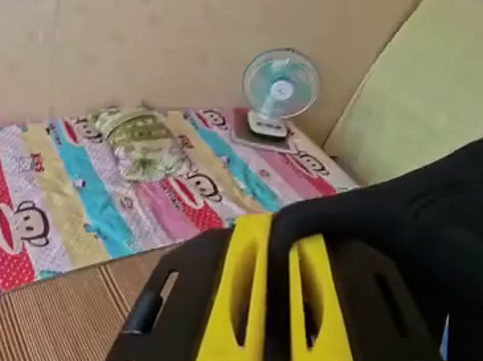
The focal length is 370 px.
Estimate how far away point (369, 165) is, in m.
2.631
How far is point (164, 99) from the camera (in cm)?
166.1
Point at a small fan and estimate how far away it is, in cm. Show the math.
Position in the image: (281, 86)
Endpoints: (246, 71), (300, 113)
Span in pixels = √((300 − 246)² + (113 − 71)²) = 68 px
Physical span ≈ 32.7 cm
Distance = focal length × physical span ÷ span in pixels = 370 × 32.7 ÷ 68 = 177.9 cm
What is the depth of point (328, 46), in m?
2.047
